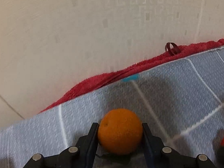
the orange @ <120, 131> grip opening = 3.8 centimetres
larger camera distance the orange @ <120, 131> or the red towel @ <140, 65> = the red towel
